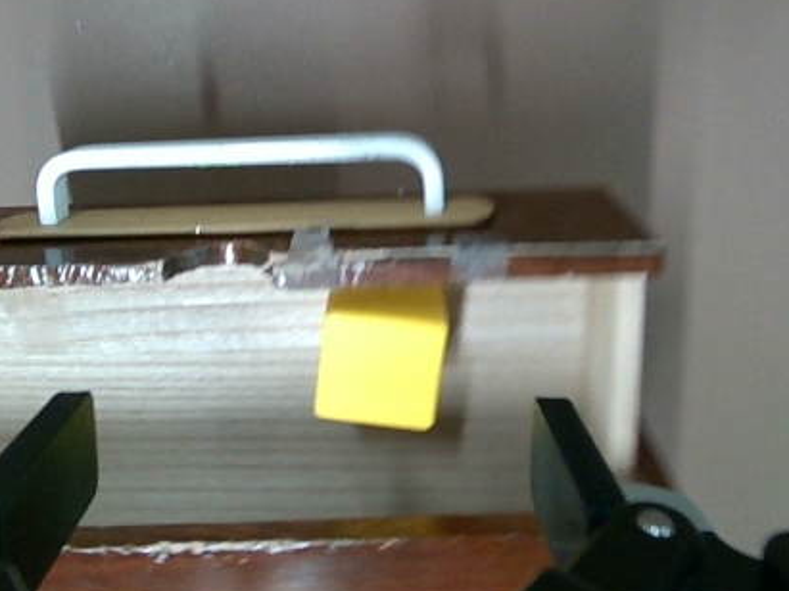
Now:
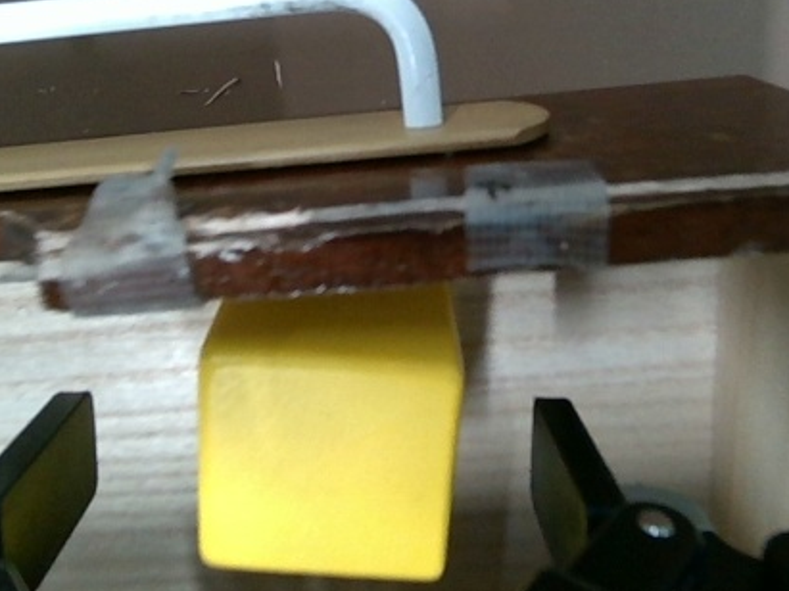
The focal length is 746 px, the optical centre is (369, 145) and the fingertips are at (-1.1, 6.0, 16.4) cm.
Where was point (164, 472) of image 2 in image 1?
[276, 386]
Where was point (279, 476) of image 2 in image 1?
[357, 373]
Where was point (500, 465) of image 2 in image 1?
[463, 390]
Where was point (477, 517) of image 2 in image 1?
[450, 420]
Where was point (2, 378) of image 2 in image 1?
[220, 327]
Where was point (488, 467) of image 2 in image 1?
[458, 391]
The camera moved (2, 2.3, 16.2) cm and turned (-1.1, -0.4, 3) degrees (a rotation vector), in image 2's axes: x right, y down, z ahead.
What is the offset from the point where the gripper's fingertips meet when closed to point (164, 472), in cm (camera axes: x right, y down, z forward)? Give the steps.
Same point in image 1: (276, 386)
Lens distortion: small
With the camera's turn undone = (276, 386) rotated by (1.1, 0.4, -3) degrees = (294, 374)
Shift in x = 294 - 164 = 130 px
Pixels from centre = 294 - 369 = -75 px
Depth = (focal length × move right - pixels from centre × move ahead) / shift = (746 × 2 - (-75) × 16.2) / 130 = (1492 - (-1215)) / 130 = 2707 / 130 = 20.8 cm
Right of the camera = (x - centre x) × depth / focal length = (164 - 369) × 20.8 / 746 = -5.7 cm
Down from the camera = (y - centre y) × depth / focal length = (472 - 145) × 20.8 / 746 = 9.1 cm
Offset = (right, down, depth) - fingertips = (-5.7, 9.1, 20.8) - (-1.1, 6.0, 16.4) = (-4.6, 3.1, 4.4) cm
Between the fingers? no
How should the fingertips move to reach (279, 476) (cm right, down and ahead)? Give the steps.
Same point in image 1: (357, 373)
Lens distortion: small
With the camera's turn undone = (357, 373) rotated by (1.1, 0.4, -3) degrees = (374, 358)
Shift in y = 358 - 476 = -118 px
Pixels from centre = 358 - 145 = 213 px
Depth = (focal length × move down - pixels from centre × move ahead) / shift = (746 × 2.3 - 213 × 16.2) / (-118) = (1715.8 - 3450.6) / (-118) = -1734.8 / (-118) = 14.7 cm
Right of the camera = (x - centre x) × depth / focal length = (279 - 369) × 14.7 / 746 = -1.8 cm
Down from the camera = (y - centre y) × depth / focal length = (476 - 145) × 14.7 / 746 = 6.5 cm
Offset = (right, down, depth) - fingertips = (-1.8, 6.5, 14.7) - (-1.1, 6.0, 16.4) = (-0.7, 0.5, -1.7) cm
Between the fingers? yes
